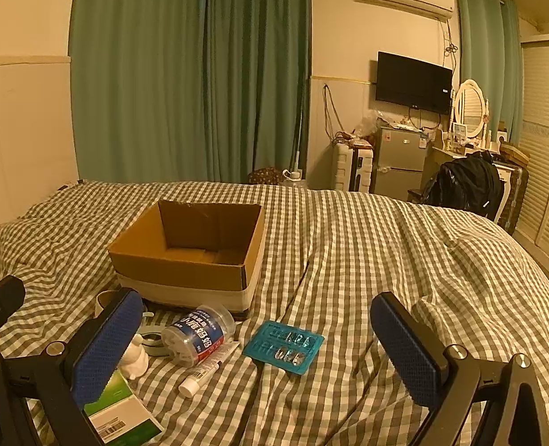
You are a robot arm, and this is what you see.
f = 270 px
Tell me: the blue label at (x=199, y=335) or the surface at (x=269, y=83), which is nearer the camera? blue label at (x=199, y=335)
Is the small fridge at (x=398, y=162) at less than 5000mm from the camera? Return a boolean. true
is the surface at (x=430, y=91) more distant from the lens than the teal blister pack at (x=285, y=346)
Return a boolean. true
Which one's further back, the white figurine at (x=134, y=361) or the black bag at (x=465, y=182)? black bag
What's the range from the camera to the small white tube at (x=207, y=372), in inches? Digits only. 11.6
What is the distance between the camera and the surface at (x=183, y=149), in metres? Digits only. 1.995
